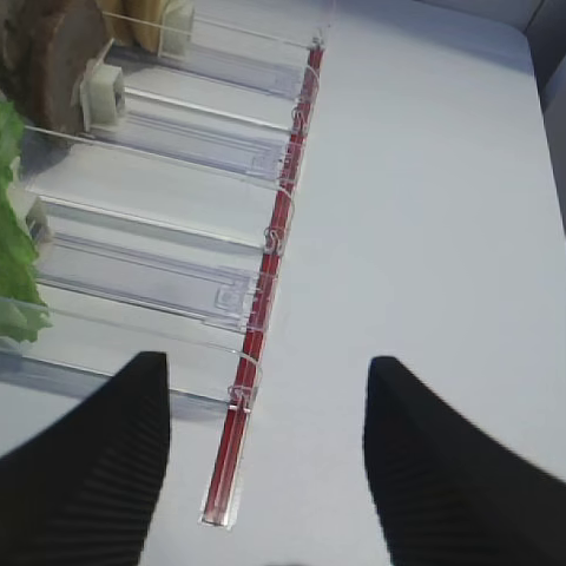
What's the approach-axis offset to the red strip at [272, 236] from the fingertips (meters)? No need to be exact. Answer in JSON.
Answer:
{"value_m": 0.25}
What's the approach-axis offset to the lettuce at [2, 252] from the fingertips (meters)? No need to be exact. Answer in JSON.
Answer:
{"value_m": 0.14}
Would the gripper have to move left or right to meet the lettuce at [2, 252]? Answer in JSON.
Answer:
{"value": "left"}
